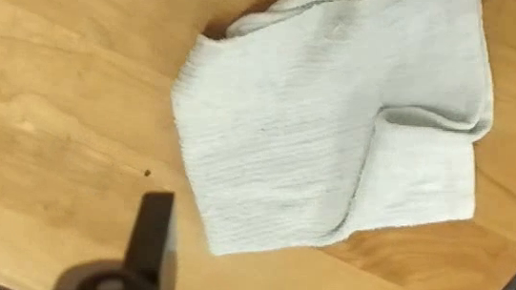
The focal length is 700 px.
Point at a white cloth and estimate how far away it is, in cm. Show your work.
Position in the image: (334, 103)
Edge pixels: (178, 127), (488, 70)
Apparent size = √((488 − 178)² + (127 − 70)²) = 315 px
Physical size ≈ 20.7 cm
Distance from the camera = focal length × physical size ÷ apparent size = 700 × 20.7 ÷ 315 = 46.0 cm
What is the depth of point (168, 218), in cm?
14.1
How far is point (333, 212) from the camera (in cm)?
50.4
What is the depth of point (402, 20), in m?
0.433
